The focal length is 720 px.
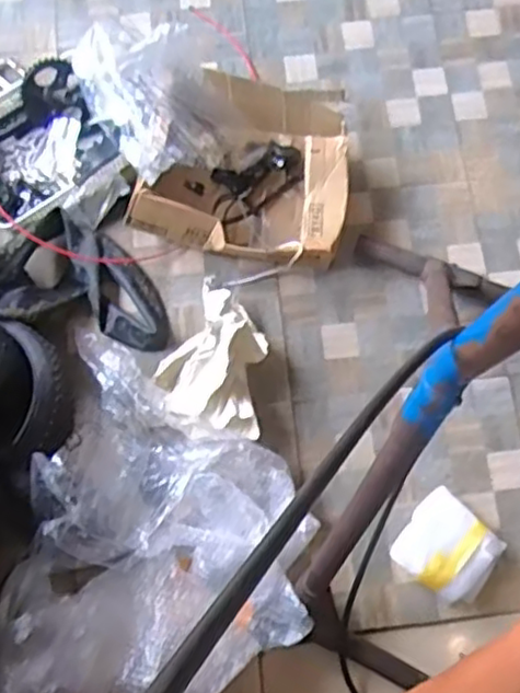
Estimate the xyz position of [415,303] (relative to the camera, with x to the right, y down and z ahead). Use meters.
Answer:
(0.283, -0.078, 1.303)

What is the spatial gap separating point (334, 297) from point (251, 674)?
0.656m

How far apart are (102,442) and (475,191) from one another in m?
0.847

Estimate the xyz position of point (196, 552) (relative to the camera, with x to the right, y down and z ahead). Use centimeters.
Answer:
(-10.0, 32.6, 116.5)

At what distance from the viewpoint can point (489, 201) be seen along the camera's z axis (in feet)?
4.556

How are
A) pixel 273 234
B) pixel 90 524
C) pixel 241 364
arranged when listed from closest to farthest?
pixel 90 524, pixel 241 364, pixel 273 234

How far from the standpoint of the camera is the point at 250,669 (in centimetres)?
117.2

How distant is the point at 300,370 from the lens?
1.311 metres

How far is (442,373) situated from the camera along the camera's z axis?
28.09 inches

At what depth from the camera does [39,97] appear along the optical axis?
1427 mm

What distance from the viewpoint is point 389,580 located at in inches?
47.68

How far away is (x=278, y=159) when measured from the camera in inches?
54.70

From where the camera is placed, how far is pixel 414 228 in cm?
138.4

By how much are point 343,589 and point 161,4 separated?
1.224m

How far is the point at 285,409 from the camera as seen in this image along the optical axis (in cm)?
129.0

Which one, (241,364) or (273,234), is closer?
(241,364)

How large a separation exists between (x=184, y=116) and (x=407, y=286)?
502mm

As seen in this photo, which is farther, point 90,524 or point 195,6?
point 195,6

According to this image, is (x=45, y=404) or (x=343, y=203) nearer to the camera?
(x=45, y=404)

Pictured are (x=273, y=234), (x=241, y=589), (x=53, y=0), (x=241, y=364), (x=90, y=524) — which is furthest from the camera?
(x=53, y=0)

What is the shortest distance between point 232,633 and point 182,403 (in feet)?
1.245

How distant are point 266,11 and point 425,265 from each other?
2.217ft

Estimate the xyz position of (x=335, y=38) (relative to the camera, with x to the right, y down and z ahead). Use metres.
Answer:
(0.159, -0.649, 1.505)
